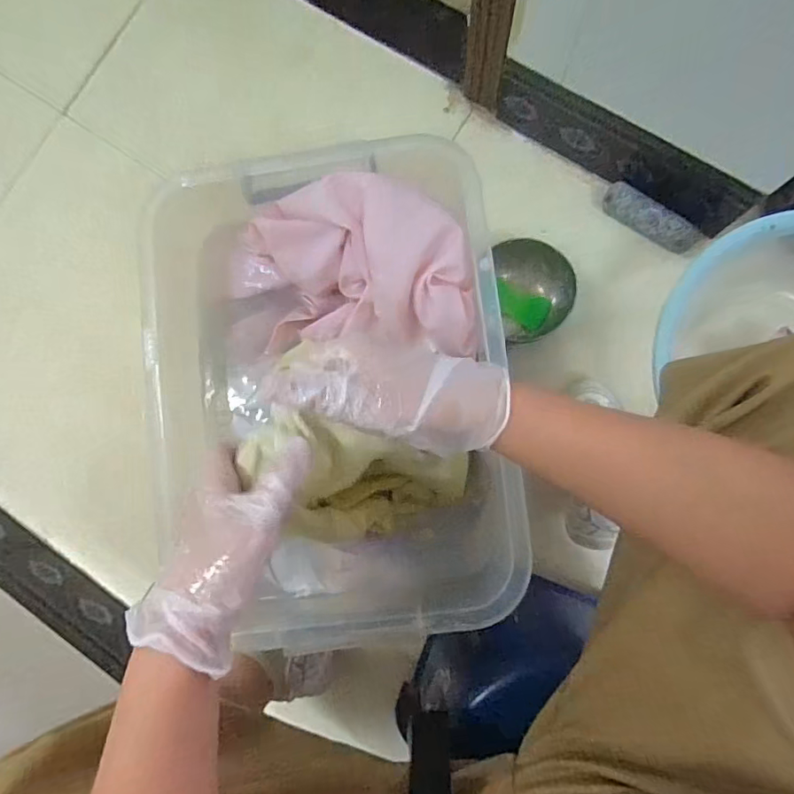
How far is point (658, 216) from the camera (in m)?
0.722
